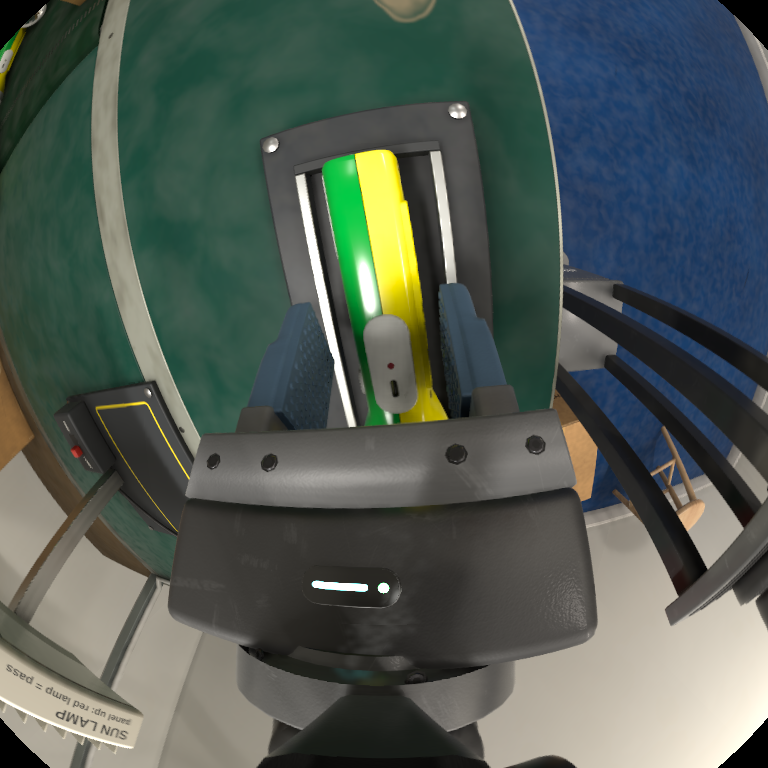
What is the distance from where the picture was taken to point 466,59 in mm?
100

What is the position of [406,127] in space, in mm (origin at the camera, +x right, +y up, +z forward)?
(12, 136, 122)

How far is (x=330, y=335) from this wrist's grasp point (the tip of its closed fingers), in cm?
5.2

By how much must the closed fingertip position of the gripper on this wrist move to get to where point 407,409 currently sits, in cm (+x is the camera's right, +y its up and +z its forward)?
(1.3, -3.7, 1.7)

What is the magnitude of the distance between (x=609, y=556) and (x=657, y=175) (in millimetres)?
1685

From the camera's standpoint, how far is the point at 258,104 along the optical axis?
12.0cm

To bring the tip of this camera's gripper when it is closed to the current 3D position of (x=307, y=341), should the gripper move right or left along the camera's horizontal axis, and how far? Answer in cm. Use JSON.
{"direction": "left", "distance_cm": 2.7}

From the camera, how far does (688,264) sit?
703 mm

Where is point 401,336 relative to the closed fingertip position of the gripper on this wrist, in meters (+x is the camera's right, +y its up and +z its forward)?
(0.009, -0.004, 0.002)

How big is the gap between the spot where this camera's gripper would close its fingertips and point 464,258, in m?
0.069

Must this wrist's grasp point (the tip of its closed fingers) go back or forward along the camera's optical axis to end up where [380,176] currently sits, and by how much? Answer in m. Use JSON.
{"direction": "back", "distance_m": 0.025}

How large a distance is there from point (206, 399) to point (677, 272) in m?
1.434

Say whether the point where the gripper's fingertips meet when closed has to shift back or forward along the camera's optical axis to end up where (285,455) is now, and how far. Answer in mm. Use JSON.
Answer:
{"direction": "back", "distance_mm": 60}

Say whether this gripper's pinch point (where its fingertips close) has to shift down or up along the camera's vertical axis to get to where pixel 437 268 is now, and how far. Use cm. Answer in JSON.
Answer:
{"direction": "up", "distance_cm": 3.9}

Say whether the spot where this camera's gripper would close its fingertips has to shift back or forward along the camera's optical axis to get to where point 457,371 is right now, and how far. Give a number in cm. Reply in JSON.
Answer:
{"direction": "back", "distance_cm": 4.4}

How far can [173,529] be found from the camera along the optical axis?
33.9cm

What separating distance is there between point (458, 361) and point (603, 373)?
3.937 feet

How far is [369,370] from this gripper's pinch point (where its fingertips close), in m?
0.023

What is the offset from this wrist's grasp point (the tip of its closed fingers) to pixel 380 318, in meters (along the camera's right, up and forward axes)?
(0.000, 0.003, -0.001)

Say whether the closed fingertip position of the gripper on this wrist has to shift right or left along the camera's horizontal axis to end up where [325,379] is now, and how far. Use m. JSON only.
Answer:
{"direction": "left", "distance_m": 0.024}
